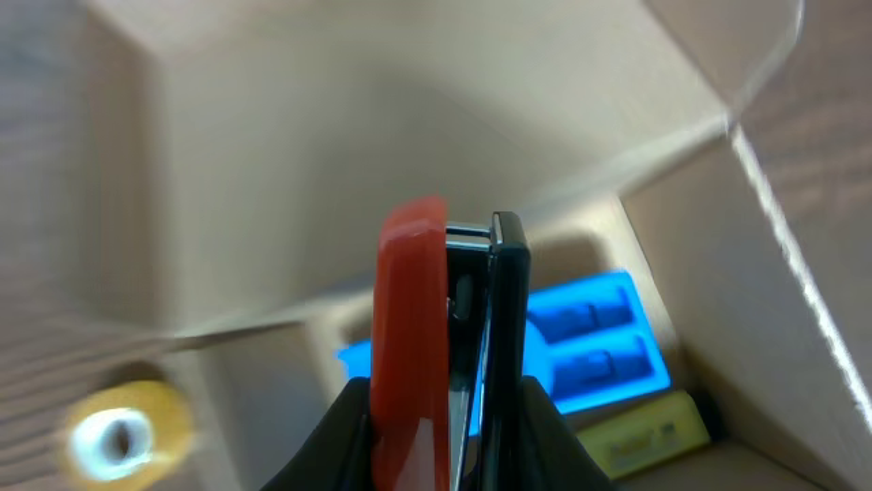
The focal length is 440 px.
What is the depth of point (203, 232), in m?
0.242
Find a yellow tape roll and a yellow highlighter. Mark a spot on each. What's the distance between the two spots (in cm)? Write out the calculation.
Yellow tape roll: pixel (128, 428), depth ≈ 22.6 cm
Yellow highlighter: pixel (658, 430), depth ≈ 20.5 cm
Offset across the image ≈ 26.3 cm
Depth offset = 22.6 − 20.5 = 2.1 cm
Total distance = √(offset across the image² + depth offset²) = √(26.3² + 2.1²) = 26.4 cm
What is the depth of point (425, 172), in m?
0.239
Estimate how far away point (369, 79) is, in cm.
24.6
